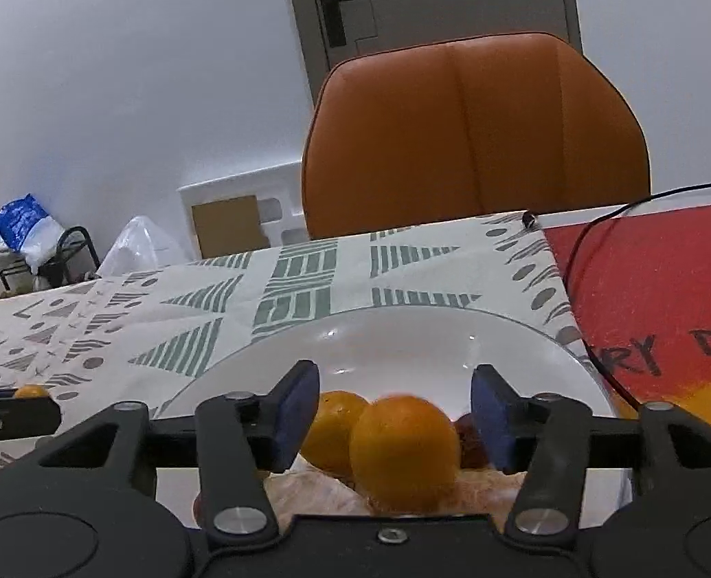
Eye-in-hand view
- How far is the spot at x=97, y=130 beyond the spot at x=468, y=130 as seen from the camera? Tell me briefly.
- 0.964 m behind.
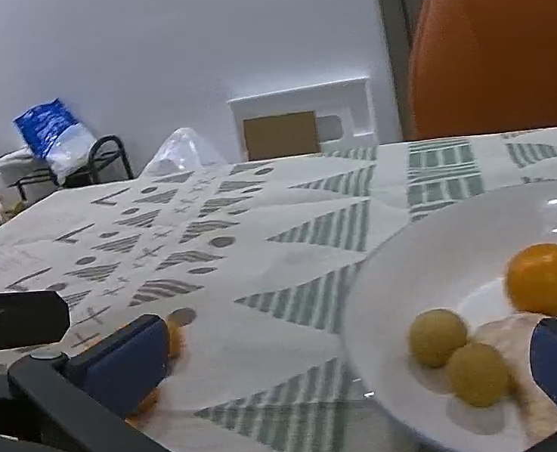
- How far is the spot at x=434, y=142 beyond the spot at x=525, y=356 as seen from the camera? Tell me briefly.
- 0.296 m behind.
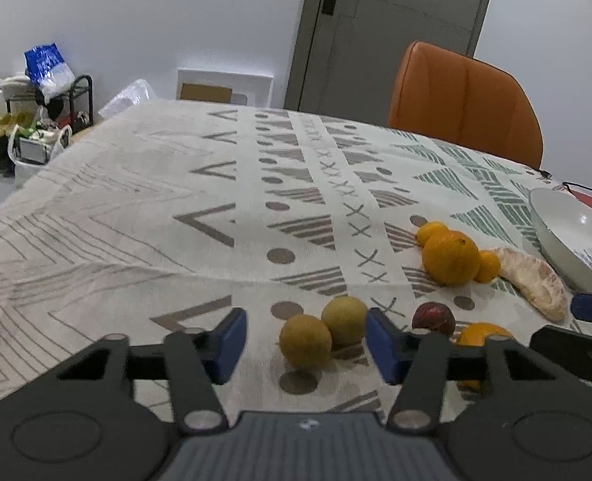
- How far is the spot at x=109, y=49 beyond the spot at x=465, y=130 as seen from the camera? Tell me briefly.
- 0.593 m behind.
